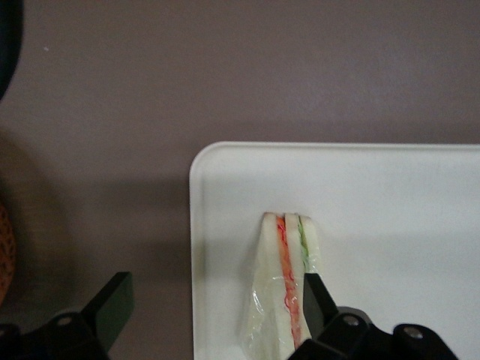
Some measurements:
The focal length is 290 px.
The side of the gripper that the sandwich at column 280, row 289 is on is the right.
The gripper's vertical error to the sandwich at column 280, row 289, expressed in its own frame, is 4.7 centimetres down.
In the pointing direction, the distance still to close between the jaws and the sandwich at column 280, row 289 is 6.9 centimetres.
